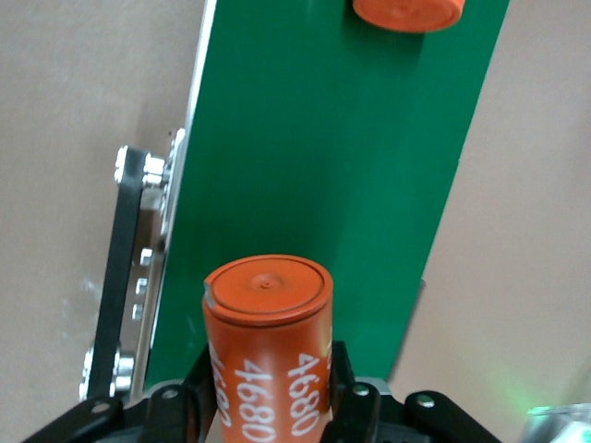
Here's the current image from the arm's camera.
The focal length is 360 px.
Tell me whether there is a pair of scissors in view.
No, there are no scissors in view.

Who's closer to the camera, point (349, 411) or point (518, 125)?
Point (349, 411), by the look of it.

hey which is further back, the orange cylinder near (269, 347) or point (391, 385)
My answer is point (391, 385).

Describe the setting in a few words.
A green conveyor-like strip above a plain beige floor

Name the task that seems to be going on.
Picking or placing cylinders

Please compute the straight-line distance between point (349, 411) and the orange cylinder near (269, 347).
Looks like 29 mm.

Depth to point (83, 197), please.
That's 208 mm.

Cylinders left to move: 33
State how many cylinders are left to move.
There are 33 cylinders left to move.

